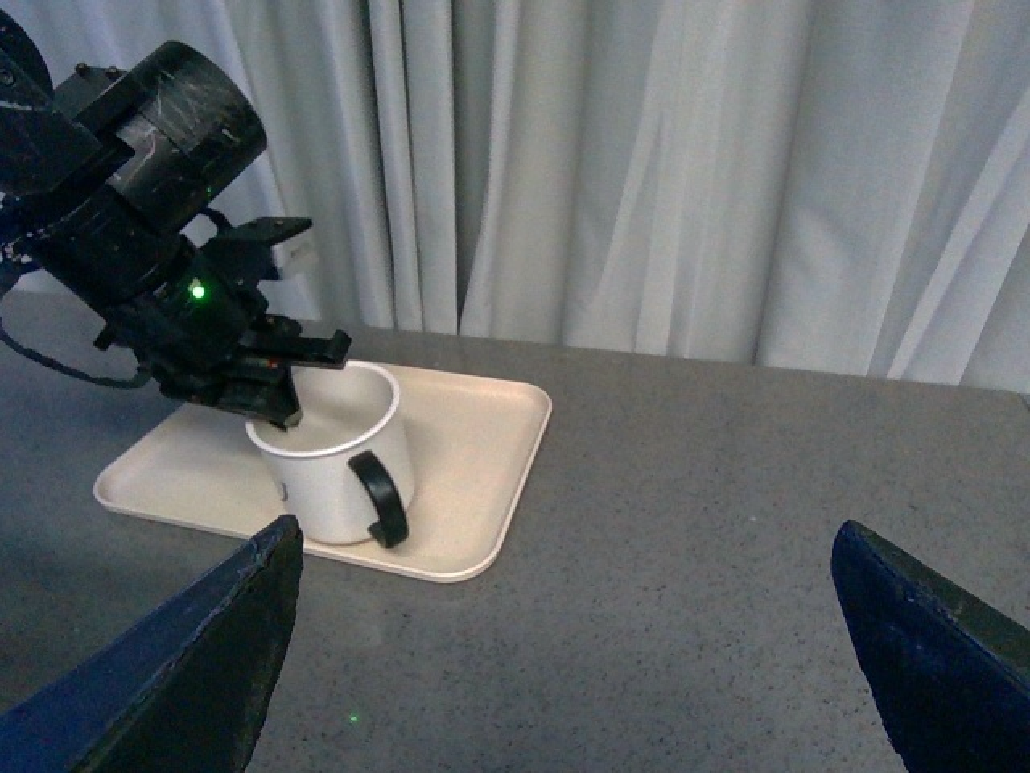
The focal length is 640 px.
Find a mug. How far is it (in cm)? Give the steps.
Pixel: (341, 471)
Endpoints: (271, 470), (407, 447)
Size in pixels = √((407 - 271)² + (470 - 447)²) = 138 px
Actual size ≈ 8.6 cm
Distance from the camera = focal length × actual size / size in pixels = 640 × 8.6 / 138 = 39.9 cm
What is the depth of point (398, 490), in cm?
39.4
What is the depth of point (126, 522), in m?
0.450
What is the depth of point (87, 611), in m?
0.386
